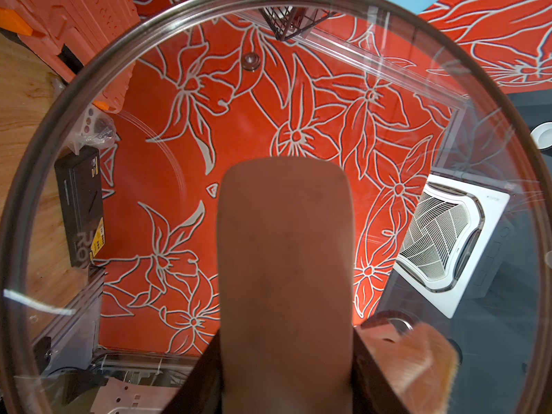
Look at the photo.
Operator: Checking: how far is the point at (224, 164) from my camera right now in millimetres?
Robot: 668 mm
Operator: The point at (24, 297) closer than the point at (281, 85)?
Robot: Yes
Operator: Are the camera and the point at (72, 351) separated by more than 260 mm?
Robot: Yes
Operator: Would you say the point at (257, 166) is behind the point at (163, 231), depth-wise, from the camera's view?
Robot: No
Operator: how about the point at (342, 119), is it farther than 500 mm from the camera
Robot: Yes
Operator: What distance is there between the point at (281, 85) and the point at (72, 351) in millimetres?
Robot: 842 mm
